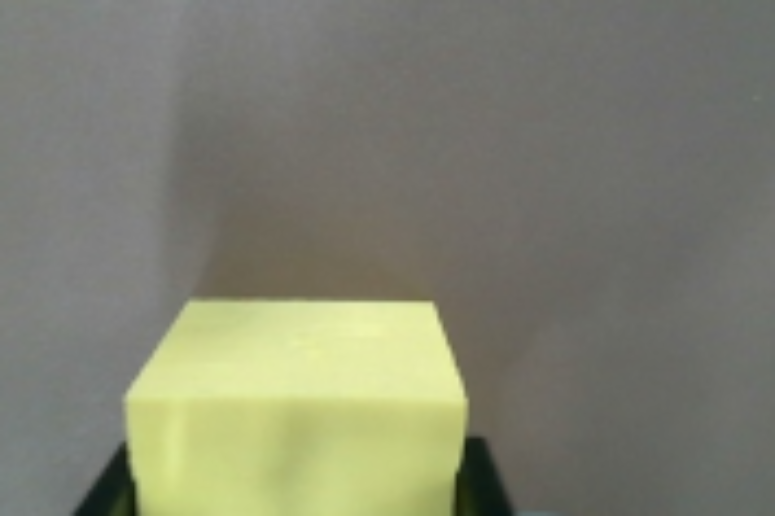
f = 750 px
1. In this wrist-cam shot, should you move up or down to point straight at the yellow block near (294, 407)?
up
